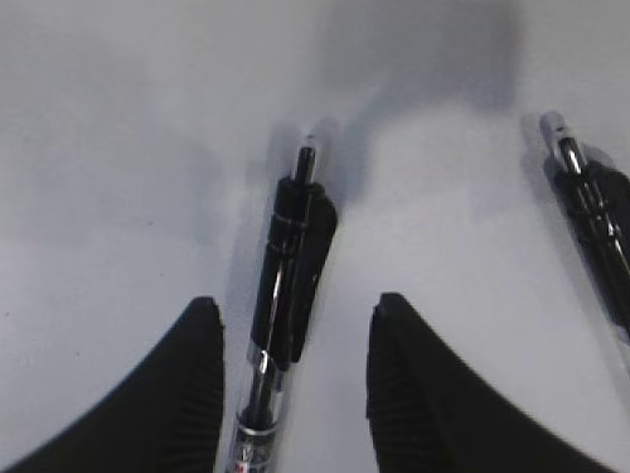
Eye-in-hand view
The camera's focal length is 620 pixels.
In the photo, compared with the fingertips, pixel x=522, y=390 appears lower.
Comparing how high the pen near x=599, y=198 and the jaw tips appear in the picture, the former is higher.
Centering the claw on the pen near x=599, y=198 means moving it 7.3 centimetres to the right and 1.0 centimetres up.
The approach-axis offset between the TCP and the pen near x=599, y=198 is 3.0 centimetres.
